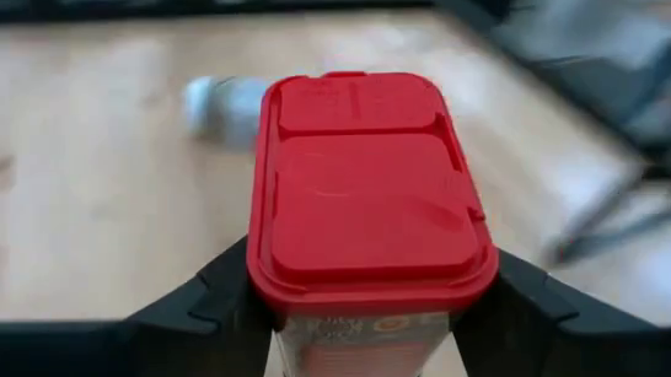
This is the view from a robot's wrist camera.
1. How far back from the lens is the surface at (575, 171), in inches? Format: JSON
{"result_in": 15.0}
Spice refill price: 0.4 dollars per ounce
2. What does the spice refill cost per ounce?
It costs 0.4 dollars per ounce.
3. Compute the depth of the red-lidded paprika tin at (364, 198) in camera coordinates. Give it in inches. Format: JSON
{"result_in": 3.1}
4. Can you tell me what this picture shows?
A container with a bright red plastic lid is held between dark gripper fingers, with a blurry pale wooden surface and a few indistinct objects behind it.
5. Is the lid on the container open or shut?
The lid is shut.
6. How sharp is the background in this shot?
The background is quite blurry and out of focus.
